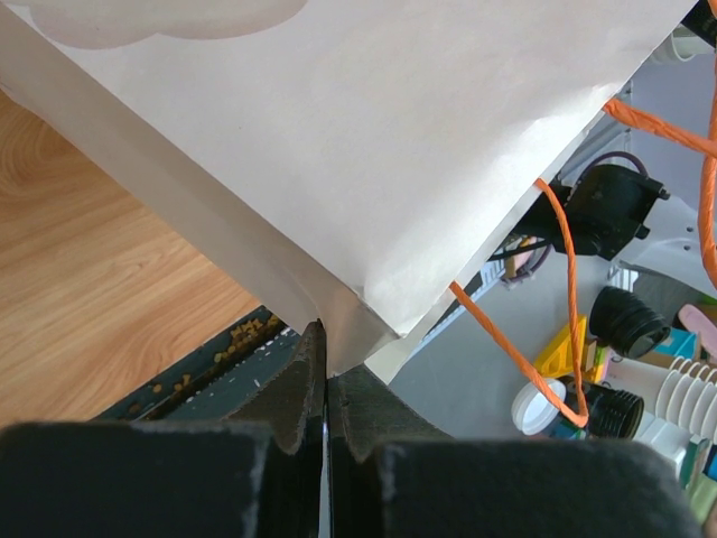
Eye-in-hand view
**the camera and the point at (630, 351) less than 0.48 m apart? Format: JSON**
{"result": false}

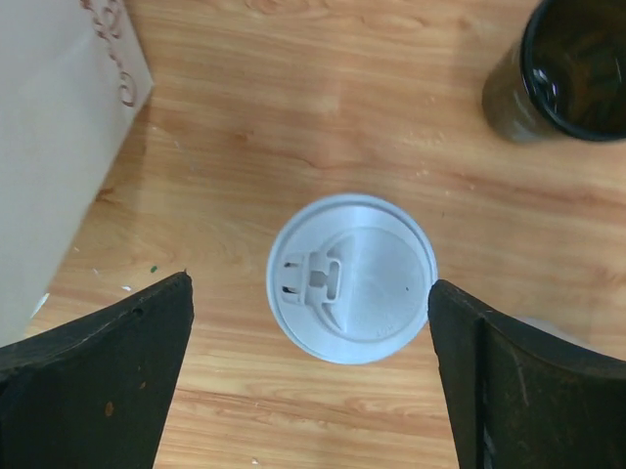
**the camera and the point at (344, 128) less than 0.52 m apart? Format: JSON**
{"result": true}

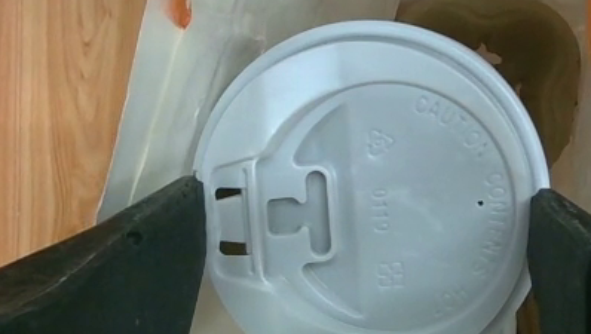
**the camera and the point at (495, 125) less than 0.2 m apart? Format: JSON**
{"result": true}

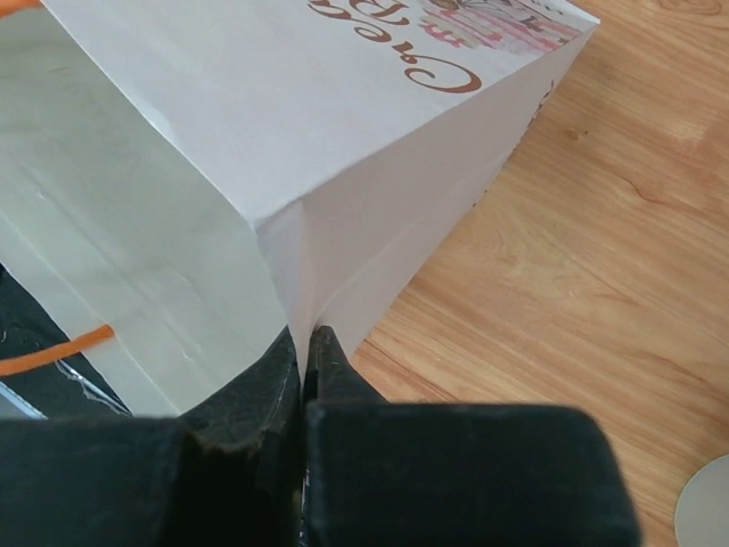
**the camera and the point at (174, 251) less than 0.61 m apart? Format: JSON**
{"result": true}

